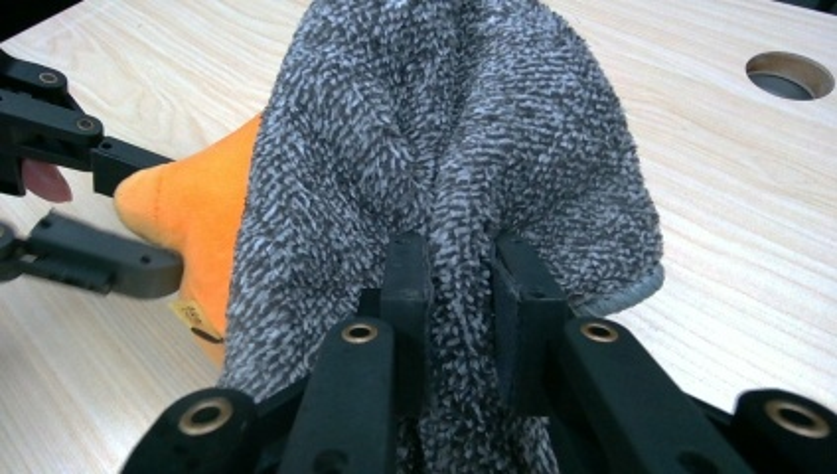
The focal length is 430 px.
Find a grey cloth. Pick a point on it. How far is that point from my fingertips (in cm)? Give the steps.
Where the fingertips would meet: pixel (451, 261), depth ~ 11.2 cm
Grey cloth: pixel (445, 149), depth ~ 10.1 cm
Ahead = object depth - fingertip depth = 10.1 - 11.2 = -1.1 cm
Right of the fingertips ~ -0.2 cm
Down from the fingertips ~ -2.7 cm
Distance = sqrt(ahead**2 + right**2 + down**2) = sqrt((-1.1)**2 + (-0.2)**2 + (-2.7)**2) = 2.9 cm
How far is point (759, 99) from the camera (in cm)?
27.4
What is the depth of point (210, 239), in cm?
14.3
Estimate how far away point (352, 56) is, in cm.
9.6
